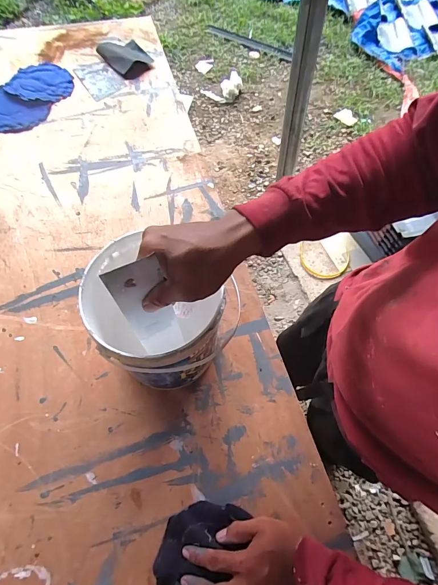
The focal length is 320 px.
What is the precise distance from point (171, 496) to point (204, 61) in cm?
258.5

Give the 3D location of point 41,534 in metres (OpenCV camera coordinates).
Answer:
(-0.247, 0.335, 0.429)

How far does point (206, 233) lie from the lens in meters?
0.309

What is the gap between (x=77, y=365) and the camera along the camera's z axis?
1.751 feet

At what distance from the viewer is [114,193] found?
69.7 cm

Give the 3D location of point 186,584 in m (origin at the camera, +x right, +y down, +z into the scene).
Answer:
(-0.041, 0.371, 0.398)

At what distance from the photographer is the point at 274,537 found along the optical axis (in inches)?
15.99

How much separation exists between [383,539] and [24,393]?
123.4cm

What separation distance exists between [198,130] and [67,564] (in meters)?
2.019

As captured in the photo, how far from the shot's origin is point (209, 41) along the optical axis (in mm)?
2329

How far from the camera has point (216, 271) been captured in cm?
30.5

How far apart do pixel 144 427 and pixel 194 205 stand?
1.470ft

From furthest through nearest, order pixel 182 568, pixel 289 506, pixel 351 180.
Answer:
pixel 289 506
pixel 182 568
pixel 351 180

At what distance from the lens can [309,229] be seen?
12.92 inches

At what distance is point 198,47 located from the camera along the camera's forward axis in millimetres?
2289

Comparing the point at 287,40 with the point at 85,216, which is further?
the point at 287,40

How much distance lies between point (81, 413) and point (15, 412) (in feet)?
0.341

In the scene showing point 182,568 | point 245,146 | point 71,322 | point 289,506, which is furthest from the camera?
point 245,146

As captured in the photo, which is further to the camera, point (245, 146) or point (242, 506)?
point (245, 146)

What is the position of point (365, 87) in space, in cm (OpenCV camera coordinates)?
(93.5, -130.6, 213.1)

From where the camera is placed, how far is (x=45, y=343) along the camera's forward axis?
548 millimetres

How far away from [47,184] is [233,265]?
1.931 ft

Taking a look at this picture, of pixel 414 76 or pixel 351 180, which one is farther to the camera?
pixel 414 76
